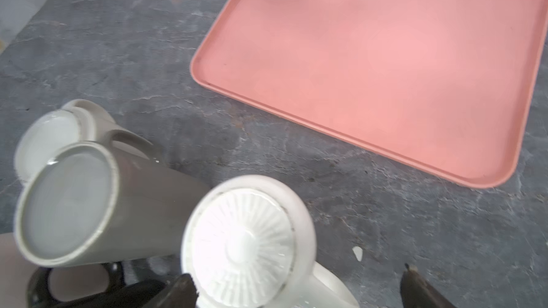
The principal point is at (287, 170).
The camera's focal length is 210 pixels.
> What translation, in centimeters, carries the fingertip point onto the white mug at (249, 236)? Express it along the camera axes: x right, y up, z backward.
-2.9, 0.9, -3.8
